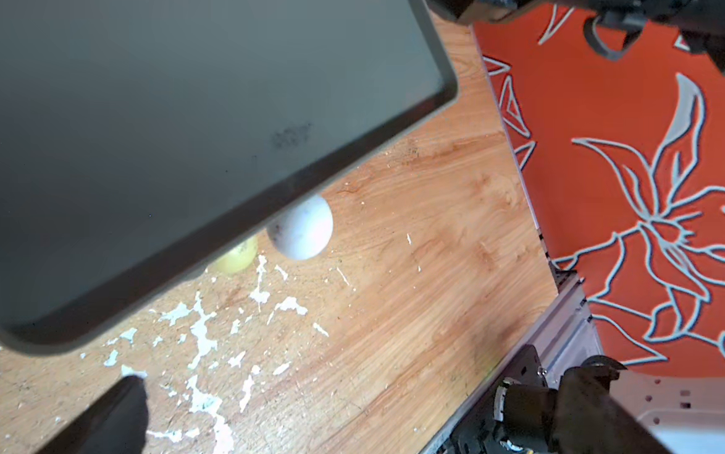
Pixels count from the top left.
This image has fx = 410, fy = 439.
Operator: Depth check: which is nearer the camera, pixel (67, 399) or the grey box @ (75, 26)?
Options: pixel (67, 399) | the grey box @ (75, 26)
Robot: the grey box @ (75, 26)
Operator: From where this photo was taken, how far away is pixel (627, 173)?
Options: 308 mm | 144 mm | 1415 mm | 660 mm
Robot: 660 mm
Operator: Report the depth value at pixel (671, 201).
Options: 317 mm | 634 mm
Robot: 634 mm
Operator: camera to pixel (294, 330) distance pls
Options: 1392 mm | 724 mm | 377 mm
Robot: 377 mm
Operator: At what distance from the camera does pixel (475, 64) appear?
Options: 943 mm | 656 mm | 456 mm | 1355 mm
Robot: 656 mm
